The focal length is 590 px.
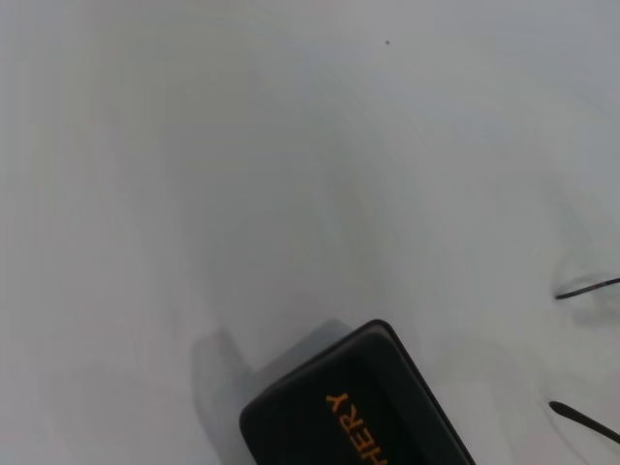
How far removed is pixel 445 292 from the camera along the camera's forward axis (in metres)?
0.312

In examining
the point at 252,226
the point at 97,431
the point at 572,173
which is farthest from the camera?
the point at 572,173

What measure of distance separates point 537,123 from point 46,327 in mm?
341

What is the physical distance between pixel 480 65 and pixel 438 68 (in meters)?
0.042

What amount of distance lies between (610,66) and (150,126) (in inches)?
15.87

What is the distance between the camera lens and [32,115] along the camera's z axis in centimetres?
24.8

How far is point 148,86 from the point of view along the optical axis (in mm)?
280

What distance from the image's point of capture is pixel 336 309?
0.277 meters

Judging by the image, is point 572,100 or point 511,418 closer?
point 511,418

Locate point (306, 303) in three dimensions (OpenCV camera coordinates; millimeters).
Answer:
(1, 32, 271)

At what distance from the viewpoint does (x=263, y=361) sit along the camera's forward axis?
0.250 metres

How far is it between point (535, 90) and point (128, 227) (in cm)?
31.7

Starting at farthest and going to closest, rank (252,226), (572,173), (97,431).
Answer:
(572,173) > (252,226) > (97,431)

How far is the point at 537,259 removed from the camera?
1.166 feet

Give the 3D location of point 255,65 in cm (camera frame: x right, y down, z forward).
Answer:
(-2.6, -9.1, 31.6)

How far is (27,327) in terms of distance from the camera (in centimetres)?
21.5

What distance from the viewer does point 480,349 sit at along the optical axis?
0.307 meters

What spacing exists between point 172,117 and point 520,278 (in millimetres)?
213

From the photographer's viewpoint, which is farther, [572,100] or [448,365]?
[572,100]

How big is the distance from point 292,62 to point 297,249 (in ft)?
0.374

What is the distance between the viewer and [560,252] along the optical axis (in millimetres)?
368

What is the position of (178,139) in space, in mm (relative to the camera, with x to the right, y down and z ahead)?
(-58, -45, 276)
